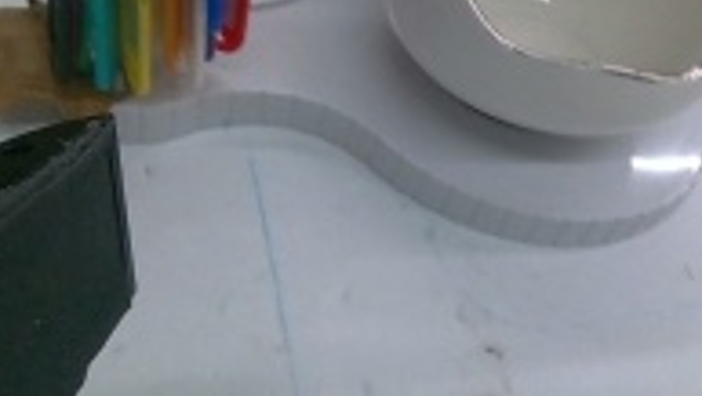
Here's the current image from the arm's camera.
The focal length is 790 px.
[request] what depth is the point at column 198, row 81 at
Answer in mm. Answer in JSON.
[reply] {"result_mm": 251}
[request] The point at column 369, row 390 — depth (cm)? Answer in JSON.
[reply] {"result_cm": 22.8}
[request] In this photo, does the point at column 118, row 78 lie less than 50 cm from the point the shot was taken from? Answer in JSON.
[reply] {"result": true}
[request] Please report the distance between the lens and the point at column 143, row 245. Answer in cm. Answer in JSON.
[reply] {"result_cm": 24.2}
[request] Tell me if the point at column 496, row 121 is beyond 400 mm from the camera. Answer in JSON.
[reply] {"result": false}
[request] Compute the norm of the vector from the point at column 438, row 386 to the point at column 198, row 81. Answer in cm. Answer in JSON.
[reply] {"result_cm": 11.8}
